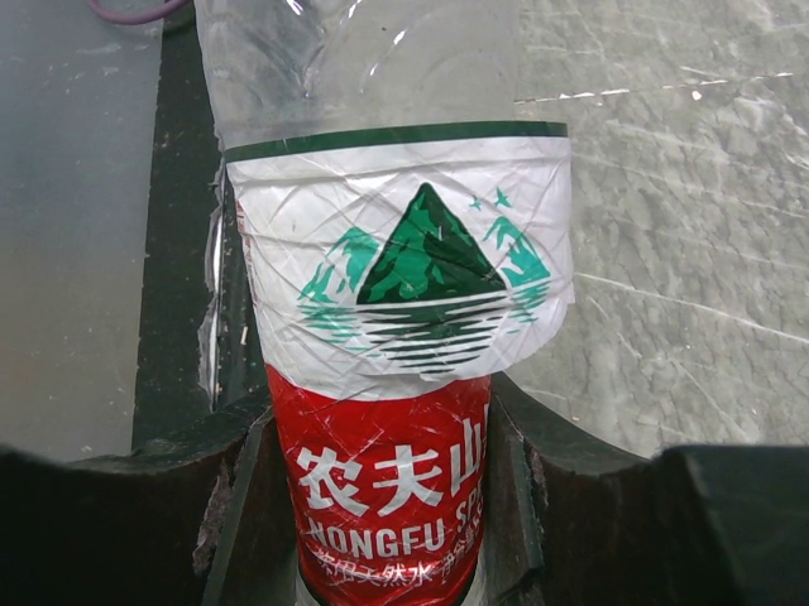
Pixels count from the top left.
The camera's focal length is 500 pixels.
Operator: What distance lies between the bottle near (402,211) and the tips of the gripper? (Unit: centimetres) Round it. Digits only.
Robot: 9
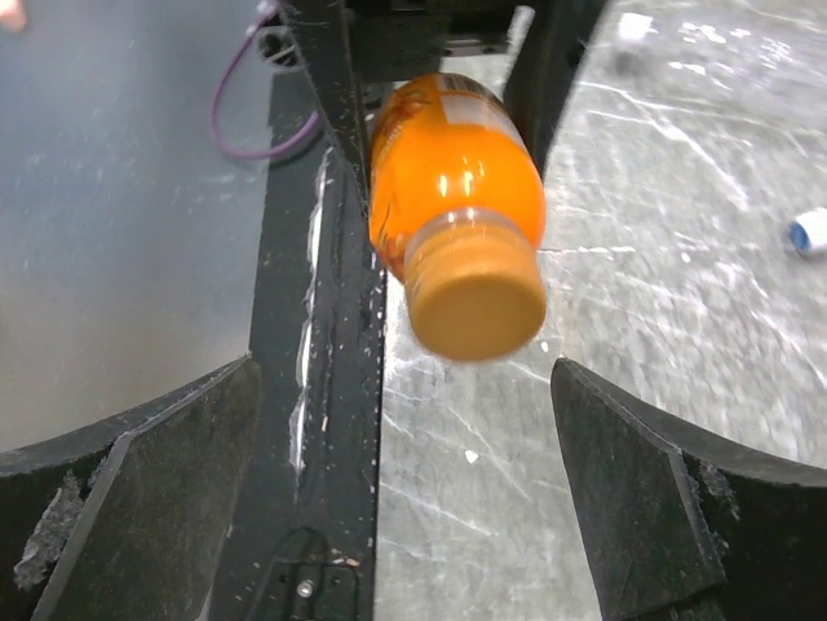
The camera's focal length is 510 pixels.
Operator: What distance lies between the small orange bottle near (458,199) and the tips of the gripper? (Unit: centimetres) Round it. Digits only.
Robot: 5
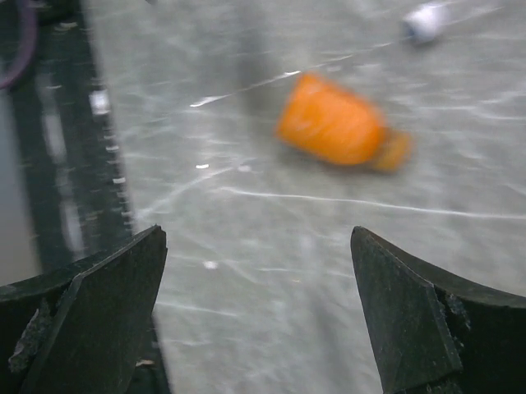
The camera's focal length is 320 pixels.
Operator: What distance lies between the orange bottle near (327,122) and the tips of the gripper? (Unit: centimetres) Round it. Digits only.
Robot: 17
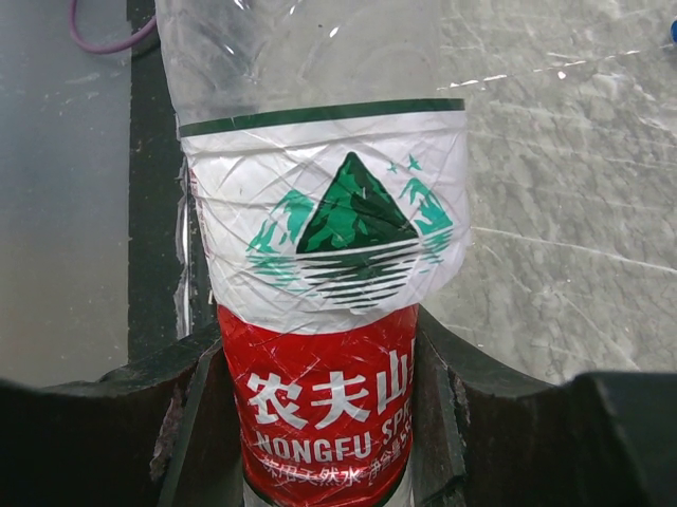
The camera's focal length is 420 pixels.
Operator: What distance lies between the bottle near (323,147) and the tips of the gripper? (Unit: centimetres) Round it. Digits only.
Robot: 9
